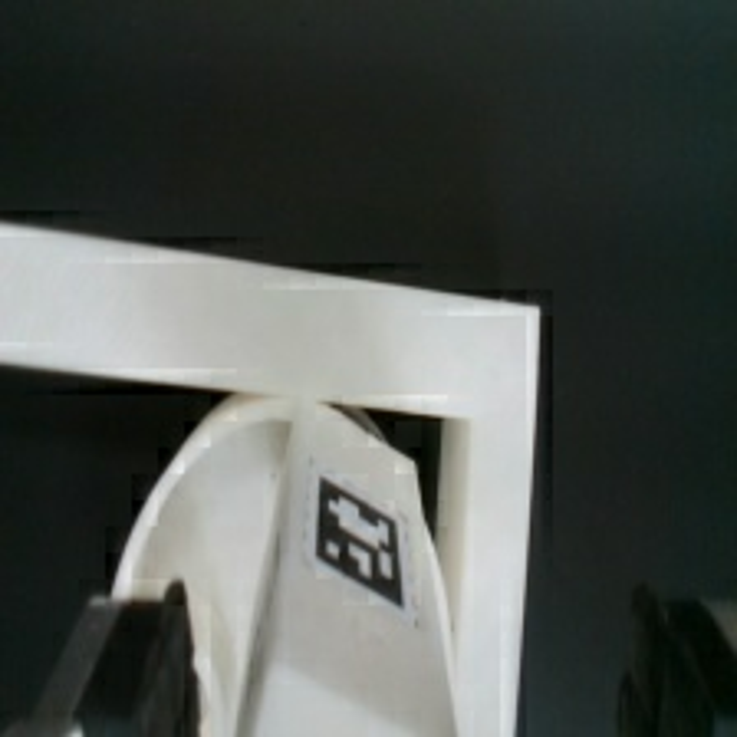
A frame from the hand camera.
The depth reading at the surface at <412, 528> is 13.0 centimetres.
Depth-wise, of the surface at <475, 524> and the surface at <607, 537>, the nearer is the surface at <475, 524>.
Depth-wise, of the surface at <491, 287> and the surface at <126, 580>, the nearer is the surface at <126, 580>.
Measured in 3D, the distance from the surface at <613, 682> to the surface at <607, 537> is 3.3 centimetres.
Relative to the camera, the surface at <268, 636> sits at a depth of 9.2 centimetres.
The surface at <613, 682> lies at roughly 20.0 centimetres from the camera.
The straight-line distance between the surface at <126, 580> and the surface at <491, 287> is 12.6 centimetres.
